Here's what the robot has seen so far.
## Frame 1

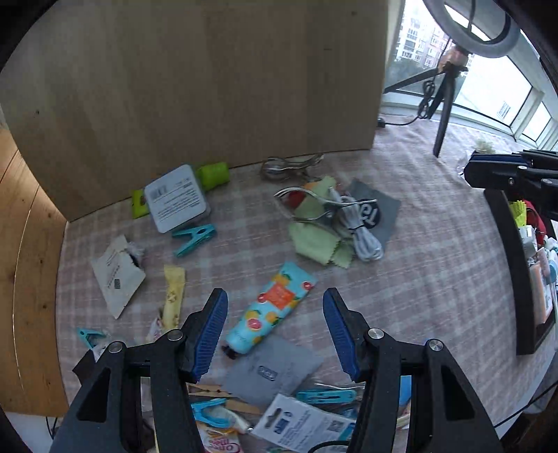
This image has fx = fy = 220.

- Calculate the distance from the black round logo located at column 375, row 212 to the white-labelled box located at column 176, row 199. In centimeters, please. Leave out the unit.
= 23.1
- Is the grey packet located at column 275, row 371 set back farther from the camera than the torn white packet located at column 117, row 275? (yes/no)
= No
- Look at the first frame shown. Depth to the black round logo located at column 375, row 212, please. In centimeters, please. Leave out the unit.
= 23.5
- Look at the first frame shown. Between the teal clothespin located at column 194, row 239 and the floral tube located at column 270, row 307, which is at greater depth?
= teal clothespin
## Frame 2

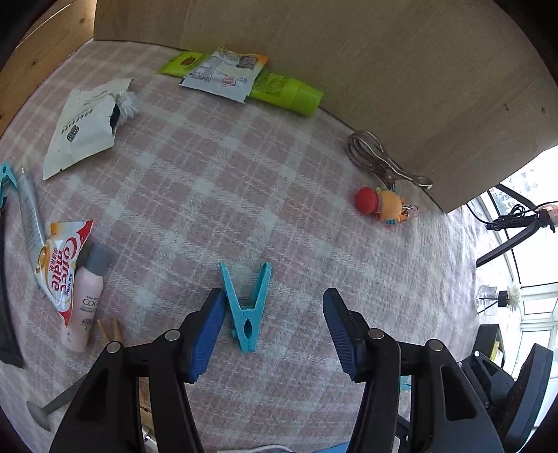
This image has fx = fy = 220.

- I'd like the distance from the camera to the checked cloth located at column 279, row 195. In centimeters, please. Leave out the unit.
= 14.7
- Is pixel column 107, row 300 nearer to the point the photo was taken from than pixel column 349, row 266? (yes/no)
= Yes
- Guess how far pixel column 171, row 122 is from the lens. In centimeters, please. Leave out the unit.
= 13.0
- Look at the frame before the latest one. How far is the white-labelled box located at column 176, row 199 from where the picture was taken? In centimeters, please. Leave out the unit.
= 22.0
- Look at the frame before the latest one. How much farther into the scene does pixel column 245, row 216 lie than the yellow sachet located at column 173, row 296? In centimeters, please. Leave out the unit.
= 4.7
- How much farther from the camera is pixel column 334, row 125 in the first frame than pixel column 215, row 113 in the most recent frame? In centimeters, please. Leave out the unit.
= 10.7
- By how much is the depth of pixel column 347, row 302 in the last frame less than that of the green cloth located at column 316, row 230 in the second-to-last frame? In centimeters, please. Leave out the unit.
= 7.2
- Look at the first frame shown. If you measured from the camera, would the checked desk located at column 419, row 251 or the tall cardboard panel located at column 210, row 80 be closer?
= tall cardboard panel
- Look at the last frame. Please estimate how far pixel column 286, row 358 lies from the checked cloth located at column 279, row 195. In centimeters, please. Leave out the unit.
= 11.2
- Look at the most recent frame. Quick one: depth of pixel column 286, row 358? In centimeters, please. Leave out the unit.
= 12.8
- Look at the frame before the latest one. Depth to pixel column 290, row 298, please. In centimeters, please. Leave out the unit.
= 19.9
